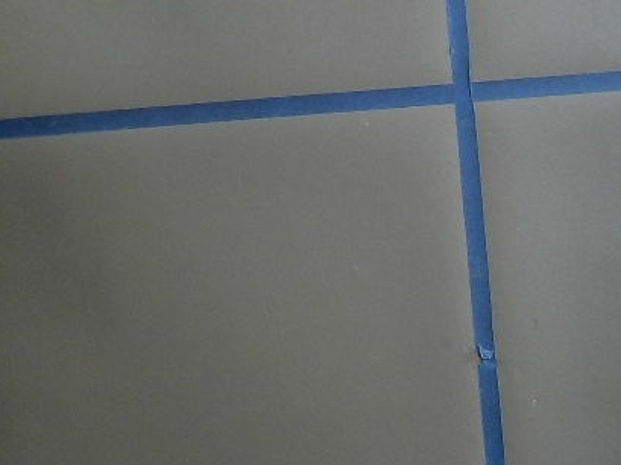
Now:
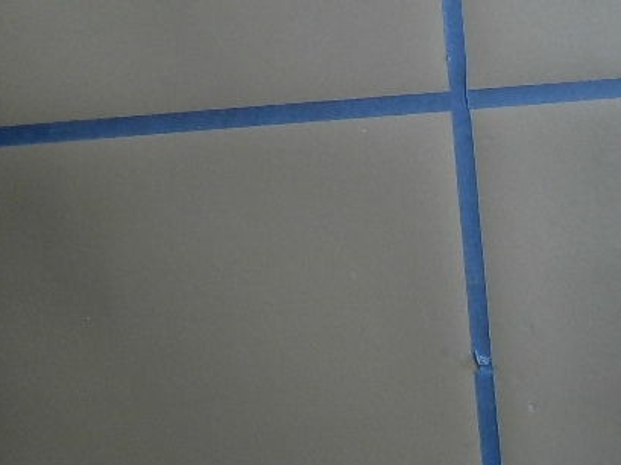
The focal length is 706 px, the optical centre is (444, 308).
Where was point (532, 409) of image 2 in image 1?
[535, 403]
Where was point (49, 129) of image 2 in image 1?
[50, 122]
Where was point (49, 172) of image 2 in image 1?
[50, 165]
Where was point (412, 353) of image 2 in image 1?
[415, 346]
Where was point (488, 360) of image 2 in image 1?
[491, 354]
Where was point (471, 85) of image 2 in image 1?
[474, 78]
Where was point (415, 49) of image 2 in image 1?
[418, 41]
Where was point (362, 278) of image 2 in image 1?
[364, 272]
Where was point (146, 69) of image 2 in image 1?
[148, 61]
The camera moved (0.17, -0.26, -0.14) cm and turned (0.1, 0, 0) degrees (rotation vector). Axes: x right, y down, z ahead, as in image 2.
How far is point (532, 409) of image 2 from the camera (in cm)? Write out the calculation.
In image 1: (535, 403)
Lens distortion: small
With the camera's turn undone = (535, 403) rotated by (-0.1, 0, 0) degrees = (535, 404)
Shift in y = 404 − 409 = -5 px, too small to triangulate
Estimated depth ≈ 36.7 cm
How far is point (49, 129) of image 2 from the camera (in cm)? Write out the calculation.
In image 1: (50, 122)
Lens distortion: small
With the camera's turn undone = (50, 122) rotated by (-0.1, 0, 0) degrees = (50, 123)
Shift in y = 123 − 129 = -6 px, too small to triangulate
Estimated depth ≈ 35.3 cm
